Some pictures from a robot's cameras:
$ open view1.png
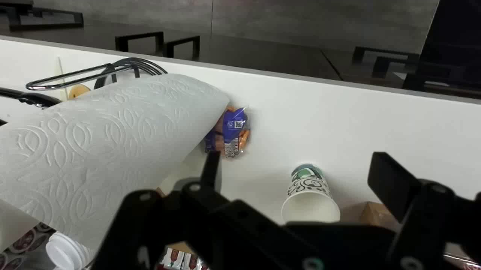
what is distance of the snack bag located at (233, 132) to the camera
48.9 centimetres.
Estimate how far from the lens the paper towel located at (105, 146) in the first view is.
Somewhere near 29.6 centimetres.
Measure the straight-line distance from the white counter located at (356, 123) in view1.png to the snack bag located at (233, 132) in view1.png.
21.1 centimetres
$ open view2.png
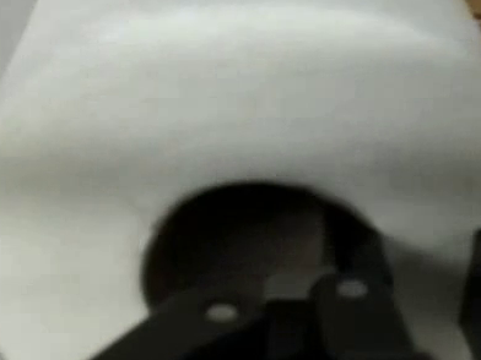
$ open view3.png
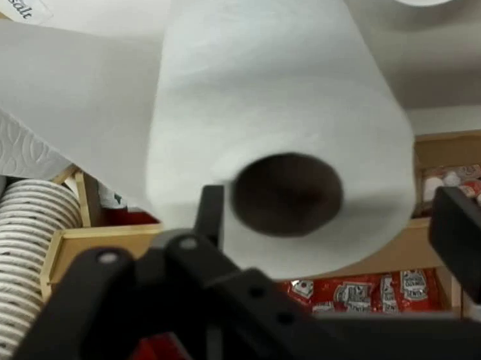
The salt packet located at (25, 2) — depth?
Roughly 40.4 centimetres from the viewpoint.
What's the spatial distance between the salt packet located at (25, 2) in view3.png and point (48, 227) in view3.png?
21.9 centimetres or so.
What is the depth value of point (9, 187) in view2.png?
About 14.4 centimetres from the camera.
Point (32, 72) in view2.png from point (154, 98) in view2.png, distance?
Just about 1.9 centimetres.
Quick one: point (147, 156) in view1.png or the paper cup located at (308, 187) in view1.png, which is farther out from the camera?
The paper cup located at (308, 187) in view1.png, I'd say.
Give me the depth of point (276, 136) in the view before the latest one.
It's 14.0 centimetres away.
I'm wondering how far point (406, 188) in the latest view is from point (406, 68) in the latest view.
Around 33.6 centimetres, point to point.
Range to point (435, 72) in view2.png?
Close to 13.6 centimetres.
